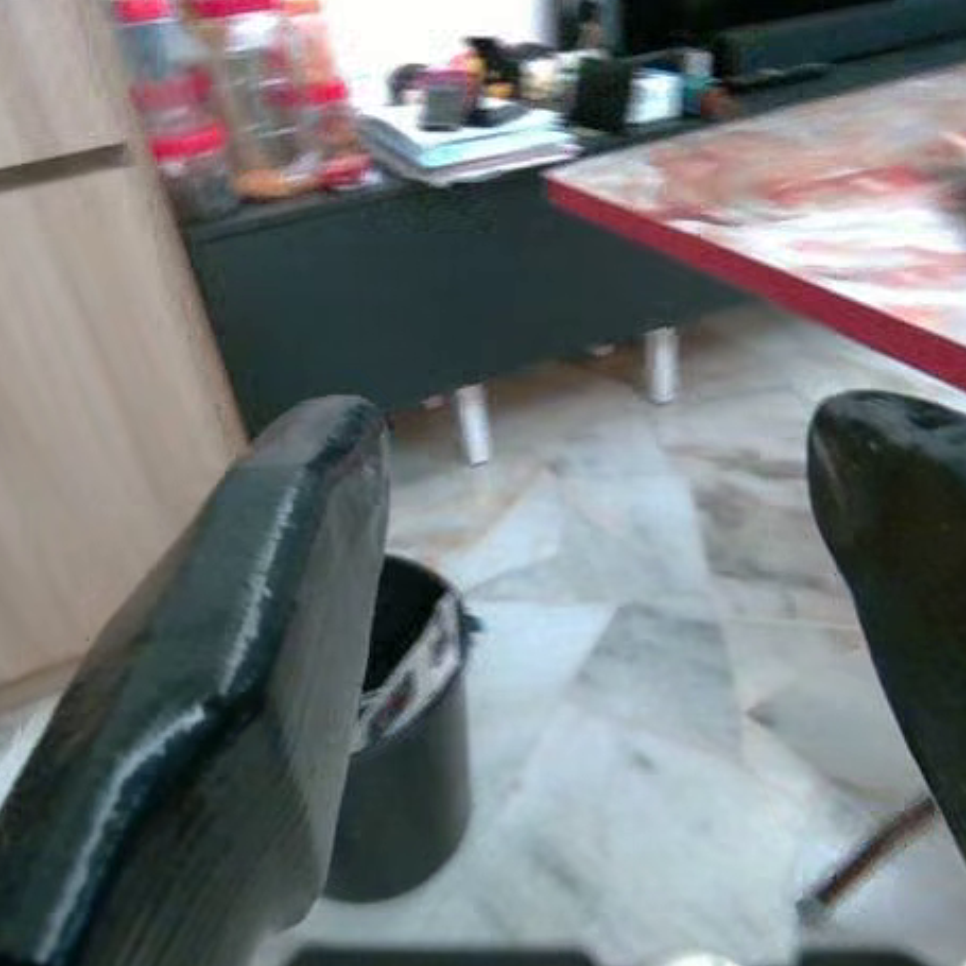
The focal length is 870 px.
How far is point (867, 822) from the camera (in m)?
0.895
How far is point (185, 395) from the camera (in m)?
1.024
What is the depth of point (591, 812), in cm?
94.8
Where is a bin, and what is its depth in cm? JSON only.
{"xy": [395, 748], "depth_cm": 78.5}
